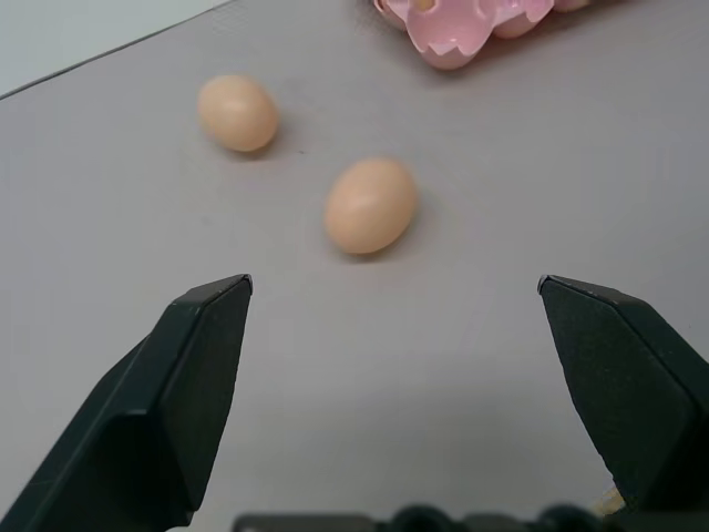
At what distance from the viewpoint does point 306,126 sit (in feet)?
0.835

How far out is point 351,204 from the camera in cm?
18.7

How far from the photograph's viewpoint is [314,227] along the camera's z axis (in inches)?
8.67

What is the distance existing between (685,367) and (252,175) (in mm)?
217

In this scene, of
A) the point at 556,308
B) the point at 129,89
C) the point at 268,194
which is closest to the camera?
the point at 556,308

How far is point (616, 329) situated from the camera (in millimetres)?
75

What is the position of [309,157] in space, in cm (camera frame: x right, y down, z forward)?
(-2.5, -6.2, 24.3)

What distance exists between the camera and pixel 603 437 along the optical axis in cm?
7.8

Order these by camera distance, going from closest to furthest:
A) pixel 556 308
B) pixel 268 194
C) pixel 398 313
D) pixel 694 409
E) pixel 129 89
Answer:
pixel 694 409 → pixel 556 308 → pixel 398 313 → pixel 268 194 → pixel 129 89

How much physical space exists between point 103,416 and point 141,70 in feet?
1.014

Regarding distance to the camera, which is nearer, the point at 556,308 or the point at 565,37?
the point at 556,308

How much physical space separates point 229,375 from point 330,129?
0.642 ft

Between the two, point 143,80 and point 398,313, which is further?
point 143,80

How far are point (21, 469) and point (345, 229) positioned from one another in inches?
6.35

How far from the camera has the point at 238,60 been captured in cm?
29.1

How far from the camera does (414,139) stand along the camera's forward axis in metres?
0.241

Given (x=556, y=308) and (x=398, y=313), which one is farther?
(x=398, y=313)

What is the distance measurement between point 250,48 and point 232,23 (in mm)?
35

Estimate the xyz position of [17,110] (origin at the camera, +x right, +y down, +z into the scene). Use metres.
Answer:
(-0.230, -0.108, 0.292)

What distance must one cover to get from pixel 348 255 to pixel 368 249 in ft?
0.054

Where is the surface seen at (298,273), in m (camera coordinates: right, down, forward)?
(-0.027, 0.002, 0.208)

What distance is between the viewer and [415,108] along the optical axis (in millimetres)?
252

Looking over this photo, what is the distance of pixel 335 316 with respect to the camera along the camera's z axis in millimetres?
195
